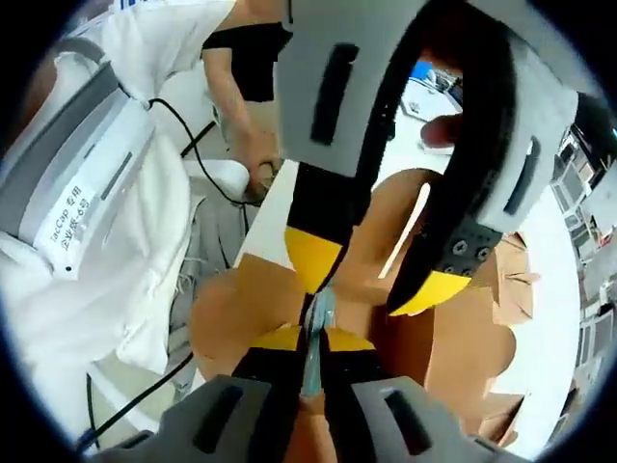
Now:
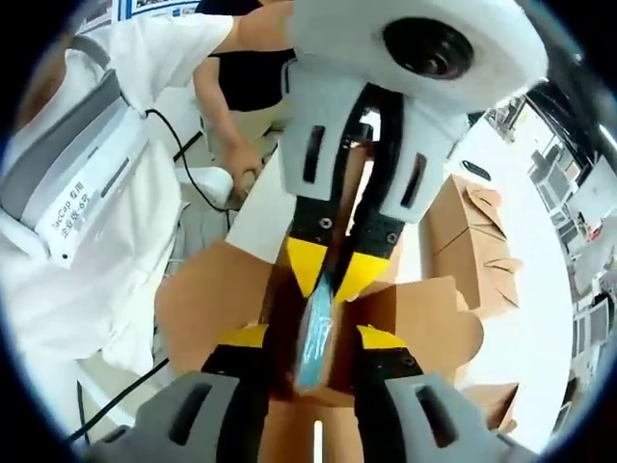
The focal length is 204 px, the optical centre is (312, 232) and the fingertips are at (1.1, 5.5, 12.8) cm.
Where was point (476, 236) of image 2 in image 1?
[500, 247]
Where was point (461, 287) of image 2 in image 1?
[496, 299]
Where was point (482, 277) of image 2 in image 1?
[503, 289]
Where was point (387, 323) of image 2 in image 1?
[425, 336]
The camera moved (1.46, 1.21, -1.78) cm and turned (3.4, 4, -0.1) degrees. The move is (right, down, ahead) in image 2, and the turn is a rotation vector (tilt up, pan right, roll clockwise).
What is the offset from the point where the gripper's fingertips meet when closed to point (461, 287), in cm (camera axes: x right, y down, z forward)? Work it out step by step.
Same point in image 1: (496, 299)
Lens distortion: too large to triangulate
Estimated depth ≈ 17.6 cm
Right of the camera ≈ 16.6 cm
Down from the camera ≈ 6.1 cm
Offset = (right, down, depth) − fingertips = (16.6, 6.1, 17.6) − (1.1, 5.5, 12.8) = (15.5, 0.6, 4.8) cm
Would closing now pinch that exact spot? no
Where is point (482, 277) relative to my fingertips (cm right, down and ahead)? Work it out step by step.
Same point in image 1: (503, 289)
Lens distortion: too large to triangulate
Estimated depth ≈ 15.3 cm
Right of the camera ≈ 17.7 cm
Down from the camera ≈ 4.6 cm
Offset = (right, down, depth) − fingertips = (17.7, 4.6, 15.3) − (1.1, 5.5, 12.8) = (16.6, -0.9, 2.5) cm
Would closing now pinch that exact spot? no
